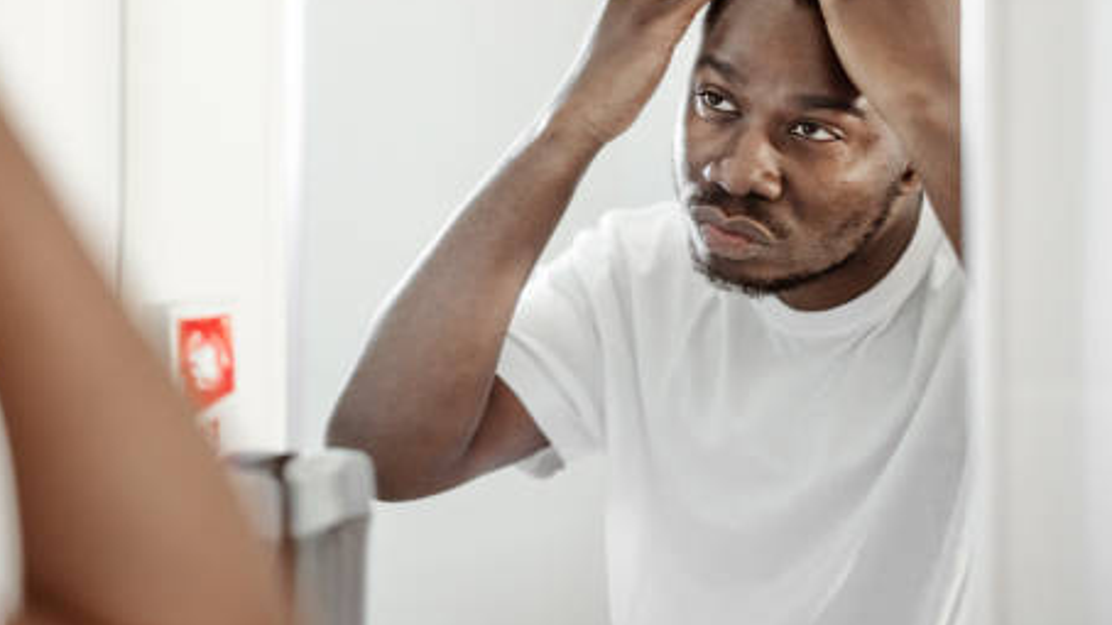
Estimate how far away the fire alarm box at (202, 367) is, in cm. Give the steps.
Edges: (201, 313), (209, 409)
True size ≈ 8.8 cm
Size in the image = √((209 − 201)² + (409 − 313)²) = 96 px
Focal length ≈ 1550 px
Depth = focal length × true size / size in the image = 1550 × 8.8 / 96 = 142.1 cm
